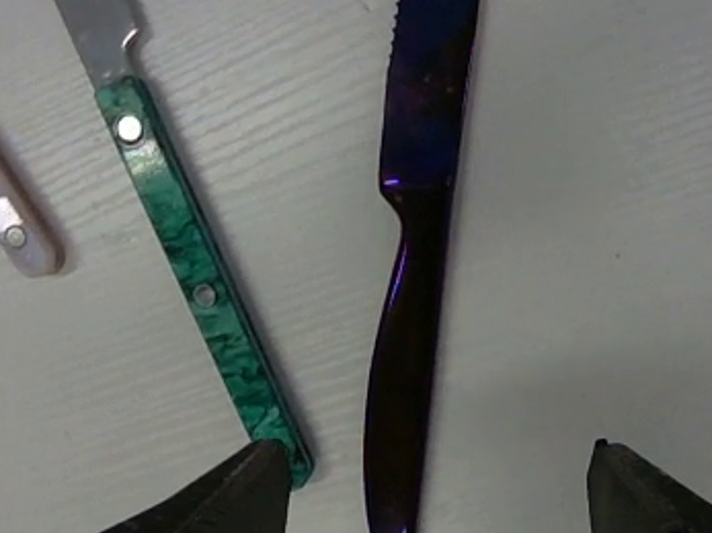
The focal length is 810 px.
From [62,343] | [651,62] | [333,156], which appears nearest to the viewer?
[651,62]

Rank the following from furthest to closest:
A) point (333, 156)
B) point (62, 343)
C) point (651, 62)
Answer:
1. point (62, 343)
2. point (333, 156)
3. point (651, 62)

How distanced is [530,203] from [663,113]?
3.8cm

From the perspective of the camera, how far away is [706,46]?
18.5 cm

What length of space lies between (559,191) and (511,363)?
0.045 m

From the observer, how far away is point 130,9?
0.215 m

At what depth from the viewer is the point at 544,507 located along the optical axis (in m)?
0.207

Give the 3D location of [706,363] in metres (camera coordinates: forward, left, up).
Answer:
(0.193, -0.087, -0.024)

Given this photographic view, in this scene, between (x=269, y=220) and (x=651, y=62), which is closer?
(x=651, y=62)

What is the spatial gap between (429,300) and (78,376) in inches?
4.07

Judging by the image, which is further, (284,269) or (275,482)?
(284,269)

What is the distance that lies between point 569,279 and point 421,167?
4.6 cm

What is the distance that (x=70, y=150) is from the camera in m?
0.225

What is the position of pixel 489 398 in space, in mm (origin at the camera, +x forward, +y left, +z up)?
(207, -35, -34)

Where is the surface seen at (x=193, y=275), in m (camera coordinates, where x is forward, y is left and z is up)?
(0.215, 0.041, -0.003)

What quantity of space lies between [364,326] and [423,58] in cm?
6.8

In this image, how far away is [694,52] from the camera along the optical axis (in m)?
0.186

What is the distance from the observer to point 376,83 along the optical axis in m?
0.204

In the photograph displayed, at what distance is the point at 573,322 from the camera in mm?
199

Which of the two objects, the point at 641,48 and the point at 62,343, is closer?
the point at 641,48

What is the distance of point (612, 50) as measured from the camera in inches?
7.47

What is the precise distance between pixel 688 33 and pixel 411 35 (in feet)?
0.212

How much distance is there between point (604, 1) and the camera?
0.189 meters
